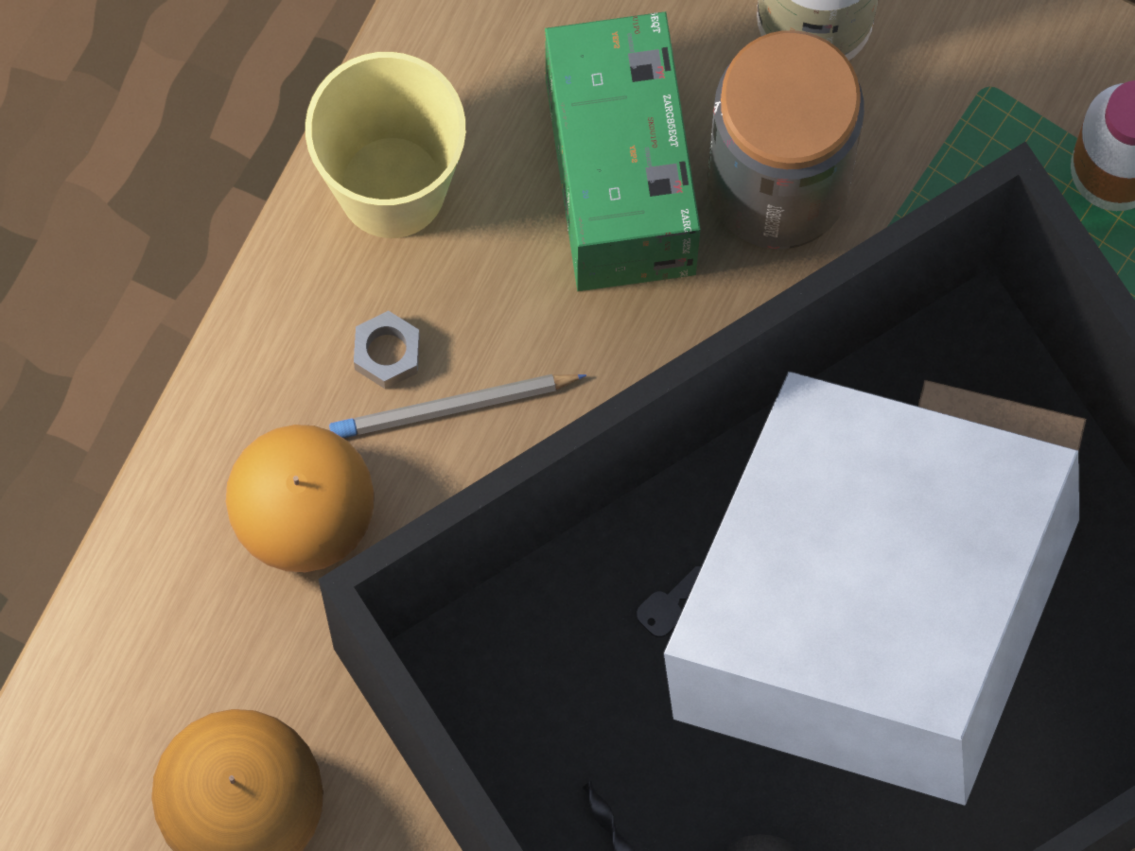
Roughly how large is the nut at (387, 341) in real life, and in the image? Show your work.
True size ≈ 3.9 cm
Endpoints: (384, 388), (389, 311)
Apparent size = sqrt((389 - 384)^2 + (388 - 311)^2) = 77 px
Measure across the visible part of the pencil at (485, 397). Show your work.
True size ≈ 13.2 cm
Endpoints: (333, 431), (586, 375)
Apparent size = sqrt((586 - 333)^2 + (431 - 375)^2) = 259 px
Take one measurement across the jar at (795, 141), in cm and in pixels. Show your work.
True size ≈ 7.2 cm
Endpoints: (712, 129), (857, 150)
Apparent size = sqrt((857 - 712)^2 + (150 - 129)^2) = 147 px
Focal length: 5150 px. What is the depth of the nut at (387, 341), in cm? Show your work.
Distance = focal length * true size / apparent size = 5150 * 3.9 / 77 = 260.8 cm
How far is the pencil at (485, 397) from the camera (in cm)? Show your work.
Distance = focal length * true size / apparent size = 5150 * 13.2 / 259 = 262.5 cm
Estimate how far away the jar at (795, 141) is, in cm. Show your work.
Distance = focal length * true size / apparent size = 5150 * 7.2 / 147 = 252.2 cm
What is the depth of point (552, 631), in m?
2.58
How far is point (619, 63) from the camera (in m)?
2.57
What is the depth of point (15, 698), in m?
2.58
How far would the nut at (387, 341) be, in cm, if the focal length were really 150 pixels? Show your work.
Distance = focal length * true size / apparent size = 150 * 3.9 / 77 = 7.6 cm
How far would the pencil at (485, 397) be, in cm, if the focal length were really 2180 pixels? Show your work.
Distance = focal length * true size / apparent size = 2180 * 13.2 / 259 = 111.1 cm
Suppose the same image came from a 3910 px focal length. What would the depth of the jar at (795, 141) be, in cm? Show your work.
Distance = focal length * true size / apparent size = 3910 * 7.2 / 147 = 191.5 cm
